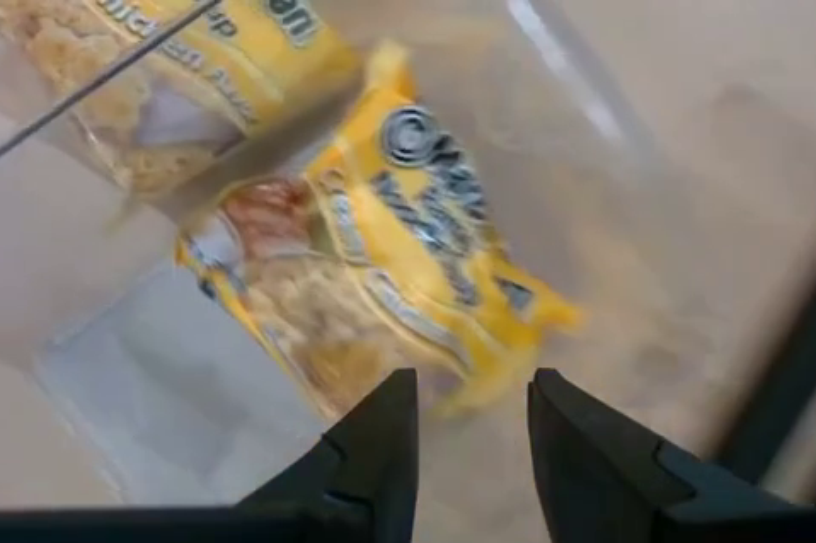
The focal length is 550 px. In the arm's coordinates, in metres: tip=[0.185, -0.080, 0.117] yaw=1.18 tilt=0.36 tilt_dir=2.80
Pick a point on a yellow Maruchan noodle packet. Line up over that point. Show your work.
Yellow Maruchan noodle packet: pixel (256, 62)
Where the gripper would land: (462, 349)
Gap right in the picture ≈ -0.077 m
Gap up in the picture ≈ 0.108 m
Picture right, in the arm's axes = (cos(yaw), sin(yaw)) = (cos(1.18), sin(1.18)) = (0.381, 0.925)
Picture up, in the arm's axes = (-sin(yaw), cos(yaw)) = (-0.925, 0.381)
Move = gap right × picture right + gap up × picture up = -0.077 × (0.381, 0.925) + 0.108 × (-0.925, 0.381) = (-0.129, -0.030) m
Goal = tip + move = (0.185, -0.080) + (-0.129, -0.030) = (0.056, -0.110) m
Distance to move = √((-0.129)² + (-0.030)²) = 0.132 m
Lined up before the move (within 0.02 m)? 0.132 ≥ 0.02, so no
